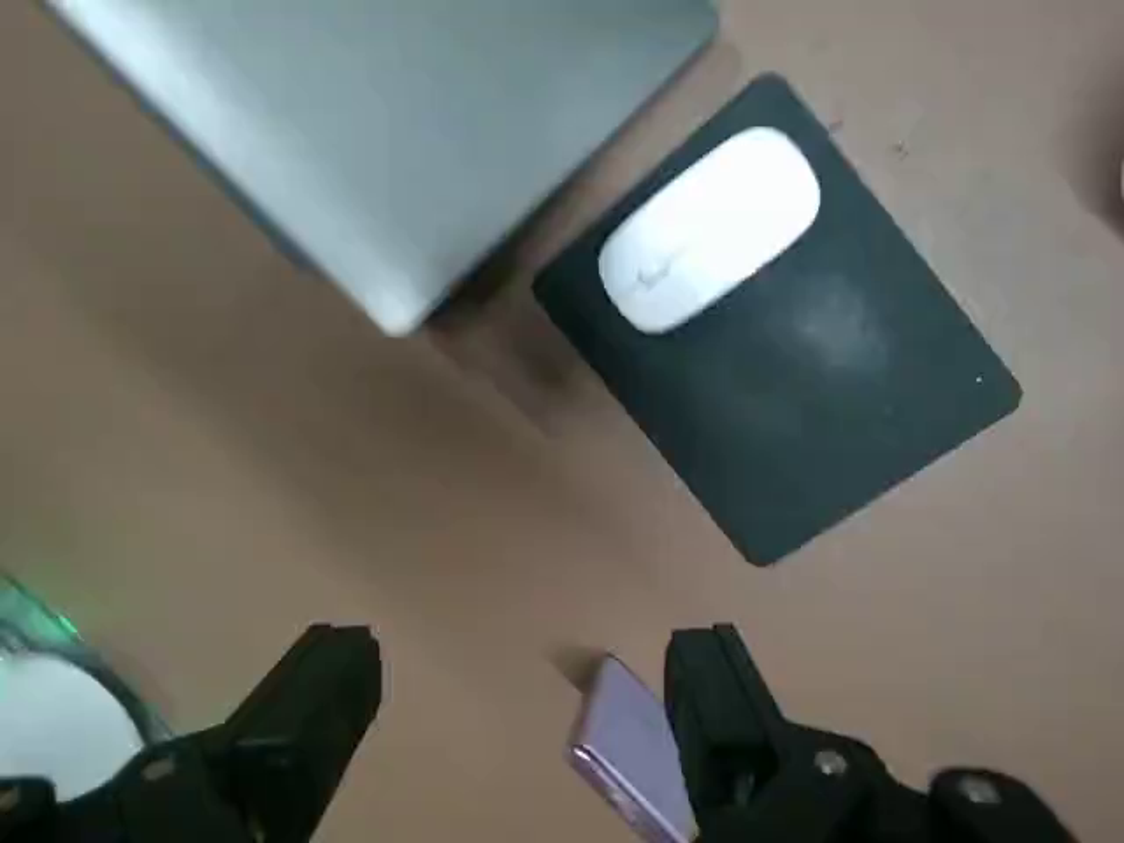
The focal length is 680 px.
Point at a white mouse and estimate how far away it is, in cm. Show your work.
Position in the image: (713, 229)
Edges: (614, 301), (805, 158)
Apparent span = sqrt((805 - 614)^2 + (301 - 158)^2) = 239 px
True span: about 11.1 cm
Distance from the camera = focal length * true span / apparent span = 680 * 11.1 / 239 = 31.6 cm
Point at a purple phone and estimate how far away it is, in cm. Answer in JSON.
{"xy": [631, 771], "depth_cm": 34.2}
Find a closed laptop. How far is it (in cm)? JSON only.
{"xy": [387, 123], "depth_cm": 29.8}
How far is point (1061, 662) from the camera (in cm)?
36.0
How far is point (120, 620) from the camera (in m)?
0.49
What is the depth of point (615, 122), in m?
0.30
